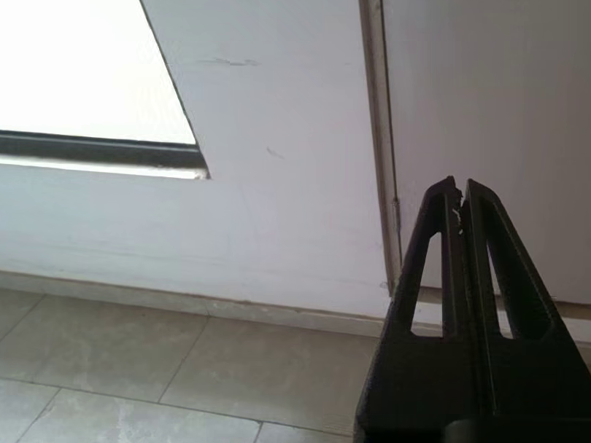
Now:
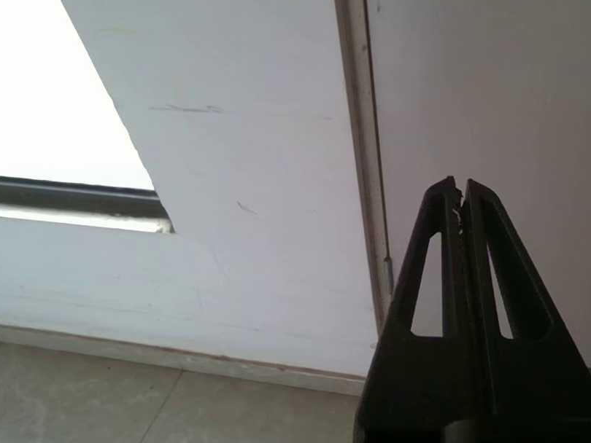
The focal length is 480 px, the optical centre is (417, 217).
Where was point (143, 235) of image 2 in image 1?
[182, 182]
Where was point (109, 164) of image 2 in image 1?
[155, 119]
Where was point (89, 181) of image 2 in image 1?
[135, 136]
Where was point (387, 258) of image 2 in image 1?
[395, 199]
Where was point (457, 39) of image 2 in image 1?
out of view
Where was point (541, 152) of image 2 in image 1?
[525, 97]
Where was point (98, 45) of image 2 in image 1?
[157, 8]
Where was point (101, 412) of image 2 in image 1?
[138, 351]
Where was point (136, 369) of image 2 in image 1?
[167, 315]
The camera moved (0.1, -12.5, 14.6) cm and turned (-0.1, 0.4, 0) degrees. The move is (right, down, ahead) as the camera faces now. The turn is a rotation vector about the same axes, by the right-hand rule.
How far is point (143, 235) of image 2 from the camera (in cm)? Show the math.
Same point in image 1: (182, 182)
Lens distortion: small
Corrected for the turn = (182, 182) rotated by (0.1, -0.4, 0) degrees = (178, 181)
Parallax in y = 181 - 235 = -54 px
Pixels from centre = 181 - 217 = -36 px
Depth = (focal length * move down - pixels from centre * move ahead) / parallax = (480 * (-12.5) - (-36) * 14.6) / (-54) = (-6000 - (-525.6)) / (-54) = -5474.4 / (-54) = 101.4 cm
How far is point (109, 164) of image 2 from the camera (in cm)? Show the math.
Same point in image 1: (155, 119)
Lens distortion: small
Corrected for the turn = (155, 119) rotated by (0.1, -0.4, 0) degrees = (151, 118)
Parallax in y = 118 - 164 = -46 px
Pixels from centre = 118 - 217 = -99 px
Depth = (focal length * move down - pixels from centre * move ahead) / parallax = (480 * (-12.5) - (-99) * 14.6) / (-46) = (-6000 - (-1445.4)) / (-46) = -4554.6 / (-46) = 99.0 cm
